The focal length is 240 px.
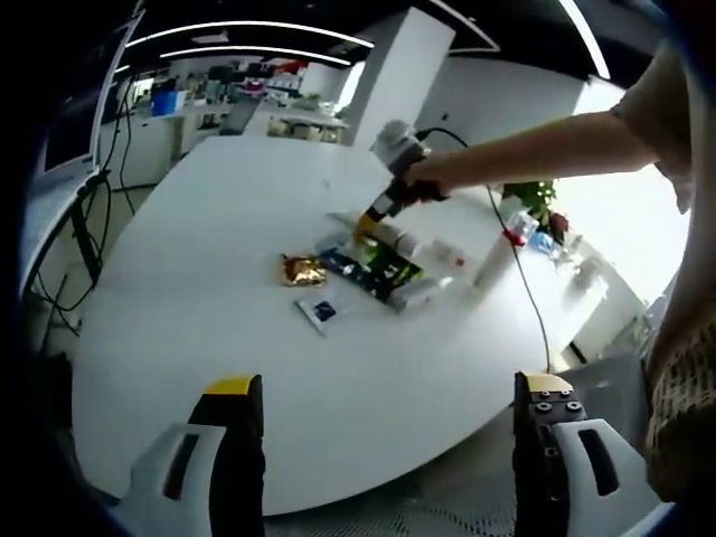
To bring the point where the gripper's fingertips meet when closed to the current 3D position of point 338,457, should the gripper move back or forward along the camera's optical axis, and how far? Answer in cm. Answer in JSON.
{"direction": "forward", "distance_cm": 2.6}

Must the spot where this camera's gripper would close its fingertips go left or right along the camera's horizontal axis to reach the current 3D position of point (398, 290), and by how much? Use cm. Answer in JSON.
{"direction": "right", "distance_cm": 2.5}

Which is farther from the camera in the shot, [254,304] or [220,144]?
[220,144]

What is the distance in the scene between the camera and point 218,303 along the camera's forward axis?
0.217m

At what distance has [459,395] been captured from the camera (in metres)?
0.233

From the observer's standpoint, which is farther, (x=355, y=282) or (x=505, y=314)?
(x=505, y=314)

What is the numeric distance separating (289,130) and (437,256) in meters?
4.236

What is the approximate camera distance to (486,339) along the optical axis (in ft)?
1.046

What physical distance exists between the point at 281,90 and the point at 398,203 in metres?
6.222

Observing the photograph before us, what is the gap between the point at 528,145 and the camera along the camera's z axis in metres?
0.235

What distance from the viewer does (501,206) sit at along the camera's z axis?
991 millimetres

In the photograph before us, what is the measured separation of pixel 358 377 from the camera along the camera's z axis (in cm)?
21.8

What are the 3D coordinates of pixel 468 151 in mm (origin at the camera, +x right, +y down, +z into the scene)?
(122, -173, 284)

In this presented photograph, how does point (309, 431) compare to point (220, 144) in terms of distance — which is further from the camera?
point (220, 144)

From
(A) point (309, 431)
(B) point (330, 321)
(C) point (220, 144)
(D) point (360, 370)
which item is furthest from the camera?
(C) point (220, 144)

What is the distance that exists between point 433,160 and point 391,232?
0.146m

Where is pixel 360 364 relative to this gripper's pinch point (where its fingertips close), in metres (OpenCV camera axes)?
(-0.018, 0.041, 0.106)

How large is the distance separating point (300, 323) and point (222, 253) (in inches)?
6.24

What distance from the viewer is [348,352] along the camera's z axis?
0.775 ft

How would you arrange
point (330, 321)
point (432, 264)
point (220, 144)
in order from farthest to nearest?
point (220, 144)
point (432, 264)
point (330, 321)

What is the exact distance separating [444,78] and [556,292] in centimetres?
355.5

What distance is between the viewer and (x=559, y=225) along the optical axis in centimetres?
118.1

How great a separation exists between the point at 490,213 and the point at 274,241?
36.52 inches

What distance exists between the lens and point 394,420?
0.633 feet

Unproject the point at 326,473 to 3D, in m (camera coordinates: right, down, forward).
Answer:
(-0.044, 0.158, 0.135)

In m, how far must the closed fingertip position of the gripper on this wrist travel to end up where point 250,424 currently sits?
0.076

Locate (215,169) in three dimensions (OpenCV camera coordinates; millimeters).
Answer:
(-431, -274, 459)
